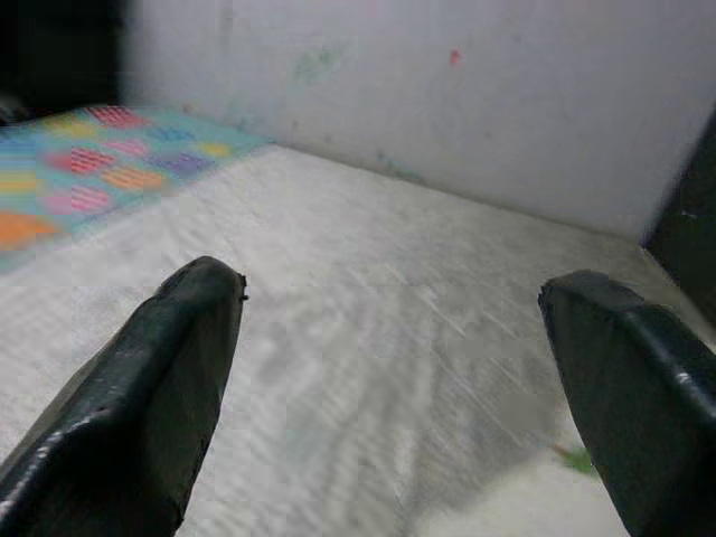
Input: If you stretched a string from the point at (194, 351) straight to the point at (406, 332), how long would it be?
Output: 65.3 cm
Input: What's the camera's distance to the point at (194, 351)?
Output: 7.3 cm
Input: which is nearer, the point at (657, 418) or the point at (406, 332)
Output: the point at (657, 418)
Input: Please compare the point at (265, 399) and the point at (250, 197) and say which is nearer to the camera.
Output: the point at (265, 399)
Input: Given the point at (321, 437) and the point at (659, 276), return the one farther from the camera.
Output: the point at (659, 276)
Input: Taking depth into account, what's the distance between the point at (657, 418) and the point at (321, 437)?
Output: 47.7 cm
